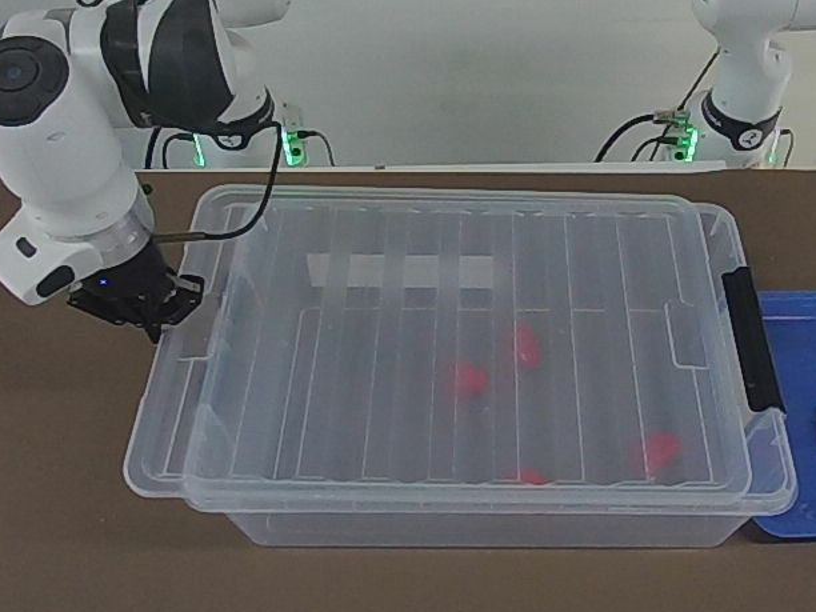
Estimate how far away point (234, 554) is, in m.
0.897
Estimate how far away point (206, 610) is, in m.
0.860
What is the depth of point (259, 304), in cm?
87.8
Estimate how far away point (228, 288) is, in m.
0.885
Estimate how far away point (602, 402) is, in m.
0.810
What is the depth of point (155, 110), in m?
0.645
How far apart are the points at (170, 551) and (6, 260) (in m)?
0.387
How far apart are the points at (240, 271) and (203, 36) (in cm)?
31.7
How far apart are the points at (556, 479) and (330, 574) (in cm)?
29.3
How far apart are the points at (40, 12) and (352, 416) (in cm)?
42.3
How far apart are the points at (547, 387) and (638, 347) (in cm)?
11.1
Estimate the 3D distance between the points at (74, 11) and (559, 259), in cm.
52.0
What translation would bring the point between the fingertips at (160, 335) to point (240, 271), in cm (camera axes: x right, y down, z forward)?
7.0, -7.0, 4.5
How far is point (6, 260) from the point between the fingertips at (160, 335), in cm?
22.0
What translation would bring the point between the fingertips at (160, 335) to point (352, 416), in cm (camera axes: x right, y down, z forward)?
21.3, 7.8, -6.7
